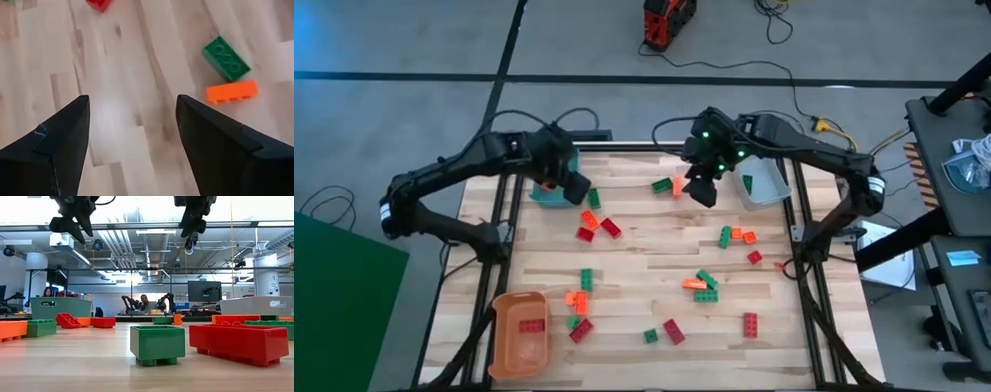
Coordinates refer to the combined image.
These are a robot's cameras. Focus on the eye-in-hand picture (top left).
The axial distance from the jaws to the green block near (226, 57) is 220 mm.
Measured left/right from the fingertips, the orange block near (232, 91) sits 142 mm to the right.
The orange block near (232, 91) lies ahead of the gripper tips, along the gripper axis, by 185 mm.
Compared with the jaws, the green block near (226, 57) is off to the right.
